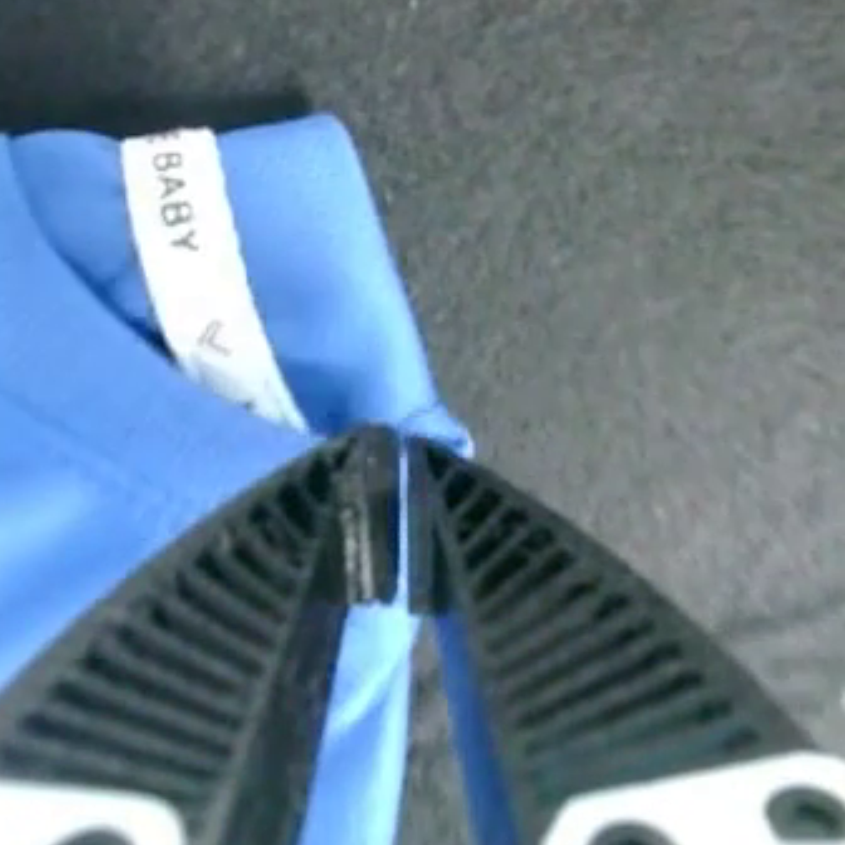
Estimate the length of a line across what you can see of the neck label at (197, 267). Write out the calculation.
Real size ~ 3.9 cm
Edge pixels: (154, 133), (241, 403)
Apparent size = sqrt((241 - 154)**2 + (403 - 133)**2) = 284 px
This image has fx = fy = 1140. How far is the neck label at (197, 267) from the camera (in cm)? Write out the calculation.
Distance from the camera = focal length * real size / apparent size = 1140 * 3.9 / 284 = 15.7 cm
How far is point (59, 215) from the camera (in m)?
0.160
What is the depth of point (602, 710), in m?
0.089
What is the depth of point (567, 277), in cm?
16.6
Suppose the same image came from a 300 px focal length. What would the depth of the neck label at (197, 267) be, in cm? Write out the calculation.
Distance from the camera = focal length * real size / apparent size = 300 * 3.9 / 284 = 4.1 cm
